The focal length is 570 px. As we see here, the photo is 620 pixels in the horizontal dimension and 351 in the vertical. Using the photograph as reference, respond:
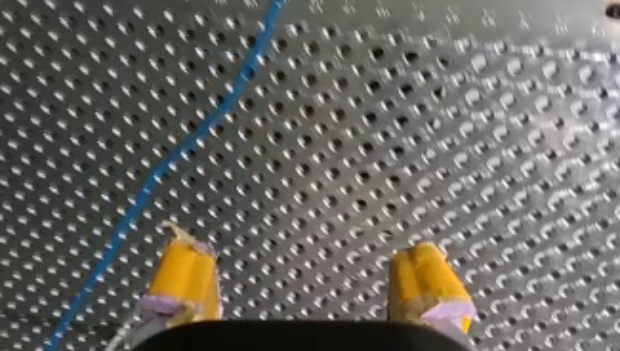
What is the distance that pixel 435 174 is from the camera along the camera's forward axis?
370 millimetres

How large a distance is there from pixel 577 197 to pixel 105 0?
0.32 meters

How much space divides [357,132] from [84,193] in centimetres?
20.6

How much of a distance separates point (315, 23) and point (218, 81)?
0.07 meters

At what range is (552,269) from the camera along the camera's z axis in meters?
0.38

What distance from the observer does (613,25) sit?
0.32 metres

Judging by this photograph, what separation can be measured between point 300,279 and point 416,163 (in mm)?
121

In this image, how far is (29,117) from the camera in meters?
0.40

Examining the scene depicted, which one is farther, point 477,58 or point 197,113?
point 197,113

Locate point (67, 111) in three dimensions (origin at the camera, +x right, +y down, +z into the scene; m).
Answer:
(-0.167, -0.044, 0.393)

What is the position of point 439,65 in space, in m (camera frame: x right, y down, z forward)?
(0.077, -0.066, 0.345)

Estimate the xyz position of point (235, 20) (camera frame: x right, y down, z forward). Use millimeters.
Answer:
(-46, -96, 355)

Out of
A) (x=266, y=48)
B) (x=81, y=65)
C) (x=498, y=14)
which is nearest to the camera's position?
(x=498, y=14)

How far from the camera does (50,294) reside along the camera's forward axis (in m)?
0.46

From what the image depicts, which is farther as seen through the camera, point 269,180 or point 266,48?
point 269,180

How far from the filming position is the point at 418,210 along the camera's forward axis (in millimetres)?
384

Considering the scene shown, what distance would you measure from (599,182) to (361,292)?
170 mm

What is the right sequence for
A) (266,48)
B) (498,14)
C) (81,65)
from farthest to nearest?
(81,65) > (266,48) > (498,14)

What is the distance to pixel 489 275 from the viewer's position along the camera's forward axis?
0.39 meters

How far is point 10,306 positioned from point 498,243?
1.264ft

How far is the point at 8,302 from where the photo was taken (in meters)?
0.47

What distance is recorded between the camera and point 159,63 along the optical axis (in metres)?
0.37
